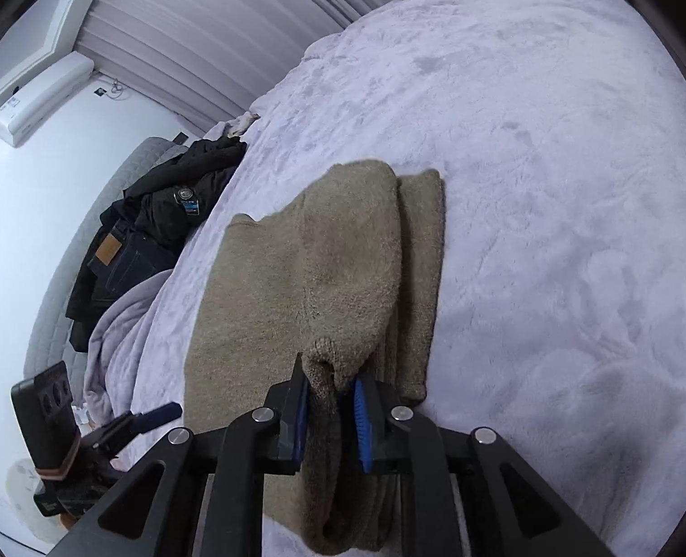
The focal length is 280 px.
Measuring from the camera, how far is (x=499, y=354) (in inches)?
4.07

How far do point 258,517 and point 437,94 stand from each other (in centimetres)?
31.7

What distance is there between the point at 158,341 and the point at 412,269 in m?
0.59

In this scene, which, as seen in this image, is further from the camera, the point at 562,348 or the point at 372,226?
the point at 372,226

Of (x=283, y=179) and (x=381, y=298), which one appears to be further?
(x=283, y=179)

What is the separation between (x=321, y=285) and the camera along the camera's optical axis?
154 mm

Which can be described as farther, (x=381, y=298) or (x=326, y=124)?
(x=326, y=124)

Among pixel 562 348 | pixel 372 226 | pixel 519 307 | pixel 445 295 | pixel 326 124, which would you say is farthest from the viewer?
pixel 326 124

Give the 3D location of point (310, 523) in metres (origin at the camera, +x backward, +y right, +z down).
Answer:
(-0.090, -0.013, 0.113)

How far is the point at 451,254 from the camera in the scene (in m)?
0.15

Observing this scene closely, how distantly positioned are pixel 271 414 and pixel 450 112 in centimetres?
25.4

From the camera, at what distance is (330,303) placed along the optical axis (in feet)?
0.45

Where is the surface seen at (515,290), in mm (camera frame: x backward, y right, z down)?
(-111, 81, 4)

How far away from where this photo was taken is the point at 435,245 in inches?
6.00

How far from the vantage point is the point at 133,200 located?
23.36 inches

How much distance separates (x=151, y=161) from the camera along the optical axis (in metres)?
1.27

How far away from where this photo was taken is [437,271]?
0.15 m

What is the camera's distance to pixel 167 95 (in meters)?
1.50

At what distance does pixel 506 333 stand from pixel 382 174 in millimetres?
131

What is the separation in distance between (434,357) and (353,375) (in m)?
0.05

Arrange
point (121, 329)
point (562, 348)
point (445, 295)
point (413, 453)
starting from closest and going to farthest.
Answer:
point (413, 453) < point (562, 348) < point (445, 295) < point (121, 329)

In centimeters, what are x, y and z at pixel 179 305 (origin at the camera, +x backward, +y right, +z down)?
(-50.1, -33.6, 5.2)

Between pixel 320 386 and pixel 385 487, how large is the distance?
0.06 meters
